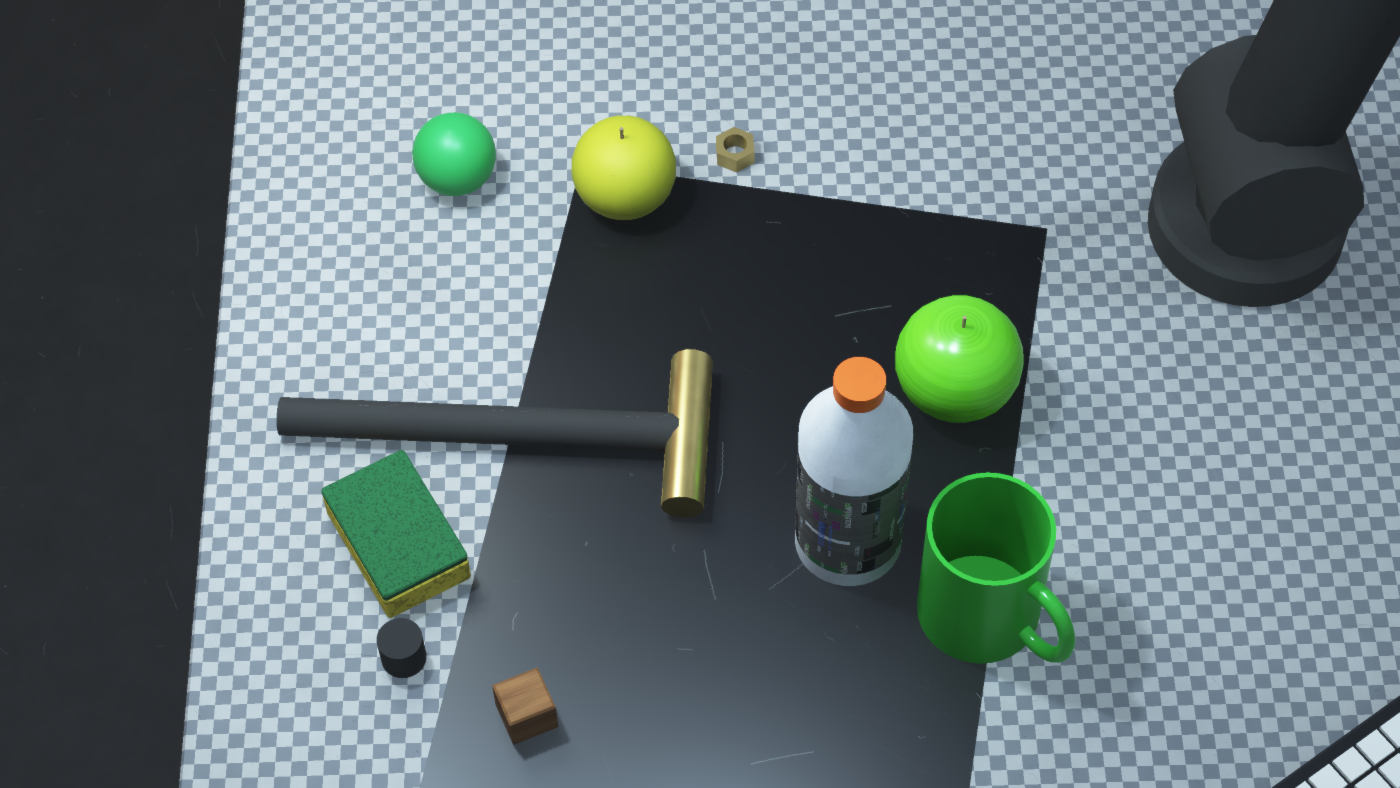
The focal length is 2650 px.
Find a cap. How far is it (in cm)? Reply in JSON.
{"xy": [401, 648], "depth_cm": 160.4}
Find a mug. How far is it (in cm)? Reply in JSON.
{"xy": [990, 548], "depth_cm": 164.8}
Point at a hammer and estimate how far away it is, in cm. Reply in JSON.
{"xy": [539, 427], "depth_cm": 169.0}
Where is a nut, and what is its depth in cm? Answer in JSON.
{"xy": [737, 141], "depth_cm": 183.2}
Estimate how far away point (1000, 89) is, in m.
1.862
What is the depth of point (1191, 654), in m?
1.625
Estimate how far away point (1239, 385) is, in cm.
172.8
